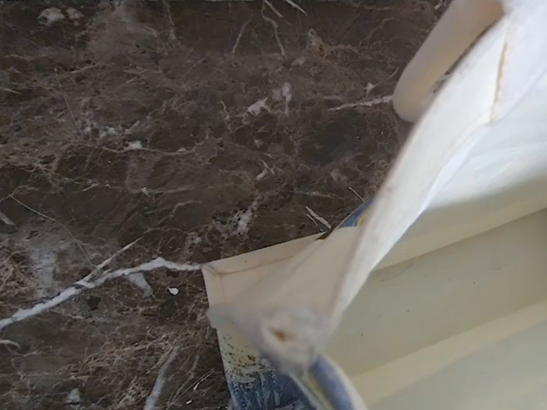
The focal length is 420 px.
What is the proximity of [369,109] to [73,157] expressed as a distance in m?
0.233

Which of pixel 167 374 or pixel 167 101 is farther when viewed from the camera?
pixel 167 101

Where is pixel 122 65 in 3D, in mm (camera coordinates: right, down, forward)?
(-110, -100, 363)

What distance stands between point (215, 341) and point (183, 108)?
0.170 m

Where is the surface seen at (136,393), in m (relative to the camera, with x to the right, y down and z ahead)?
(-0.088, 0.120, 0.316)

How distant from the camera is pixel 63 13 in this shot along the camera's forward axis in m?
0.365

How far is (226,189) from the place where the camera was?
350 mm

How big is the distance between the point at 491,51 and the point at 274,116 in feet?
0.951

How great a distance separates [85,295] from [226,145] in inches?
5.48

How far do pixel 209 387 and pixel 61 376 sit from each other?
0.092 metres

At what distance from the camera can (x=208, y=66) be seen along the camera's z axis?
0.370 meters

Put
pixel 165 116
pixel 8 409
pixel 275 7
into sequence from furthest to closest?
pixel 275 7 > pixel 165 116 > pixel 8 409

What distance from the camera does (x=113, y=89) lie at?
14.09 inches

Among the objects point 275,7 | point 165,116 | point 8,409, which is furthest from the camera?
point 275,7

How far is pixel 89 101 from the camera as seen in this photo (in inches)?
13.96

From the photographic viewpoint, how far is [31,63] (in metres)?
0.356

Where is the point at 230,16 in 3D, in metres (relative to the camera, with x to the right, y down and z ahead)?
(-0.032, -0.150, 0.381)

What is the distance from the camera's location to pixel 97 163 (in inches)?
13.61

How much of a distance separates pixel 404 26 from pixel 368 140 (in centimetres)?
12.1

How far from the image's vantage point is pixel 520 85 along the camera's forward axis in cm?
9.3

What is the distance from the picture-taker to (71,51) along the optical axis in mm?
361

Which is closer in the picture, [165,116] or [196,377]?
[196,377]

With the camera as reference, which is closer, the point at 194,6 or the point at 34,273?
the point at 34,273
